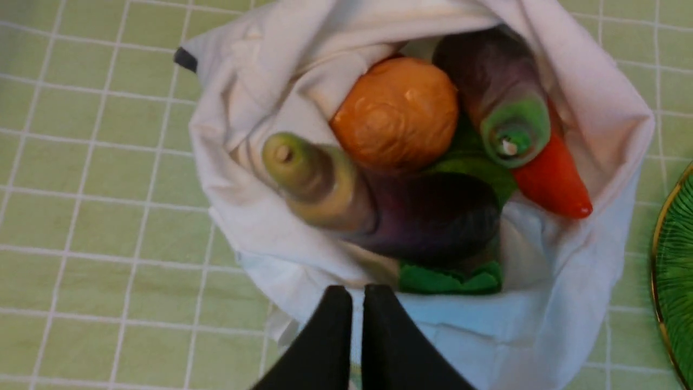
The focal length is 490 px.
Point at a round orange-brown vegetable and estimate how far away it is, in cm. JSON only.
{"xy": [395, 111], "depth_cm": 23.9}
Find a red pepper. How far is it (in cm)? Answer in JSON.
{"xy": [553, 179], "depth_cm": 21.2}
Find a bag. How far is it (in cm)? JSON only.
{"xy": [568, 324], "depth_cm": 22.4}
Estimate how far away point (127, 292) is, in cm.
34.6
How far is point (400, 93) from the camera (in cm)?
24.1
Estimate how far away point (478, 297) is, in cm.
22.9
